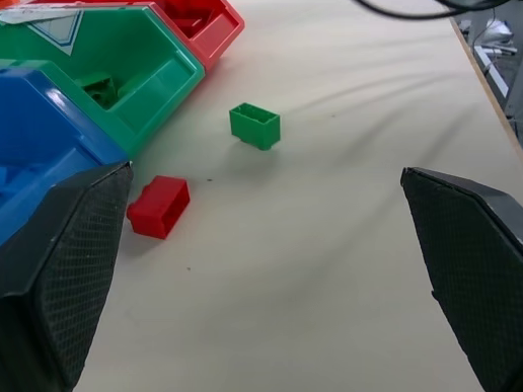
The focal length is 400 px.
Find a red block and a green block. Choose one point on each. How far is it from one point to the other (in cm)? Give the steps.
Red block: at (154, 214), depth: about 20.3 cm
Green block: at (253, 125), depth: about 26.5 cm
Offset across the image: about 7.2 cm
Depth offset = 26.5 - 20.3 = 6.2 cm
Distance = sqrt(offset across the image^2 + depth offset^2) = sqrt(7.2^2 + 6.2^2) = 9.5 cm
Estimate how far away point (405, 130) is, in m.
0.27
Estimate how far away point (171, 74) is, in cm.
28.7
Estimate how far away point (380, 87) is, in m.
0.33
